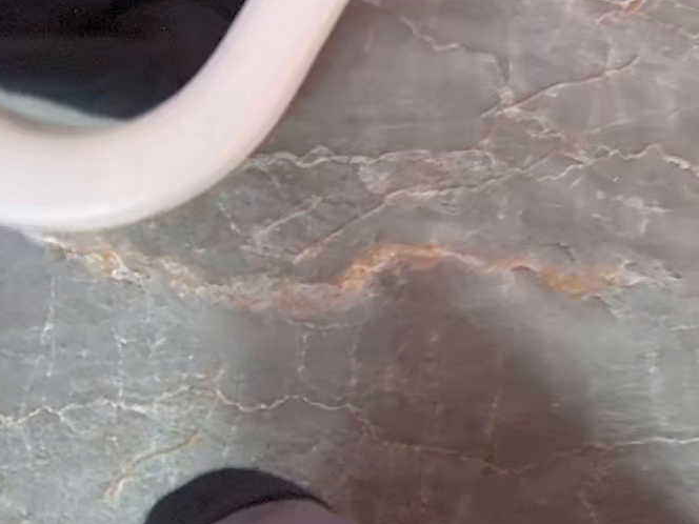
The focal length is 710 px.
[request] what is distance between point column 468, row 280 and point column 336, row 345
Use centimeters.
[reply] roughly 4 cm
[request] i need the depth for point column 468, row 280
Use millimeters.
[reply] roughly 209 mm
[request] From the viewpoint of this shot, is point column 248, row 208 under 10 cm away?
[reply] no
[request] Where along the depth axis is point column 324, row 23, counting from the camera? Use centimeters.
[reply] roughly 11 cm
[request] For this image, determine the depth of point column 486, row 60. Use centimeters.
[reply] roughly 22 cm
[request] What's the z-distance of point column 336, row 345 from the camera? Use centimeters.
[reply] roughly 21 cm
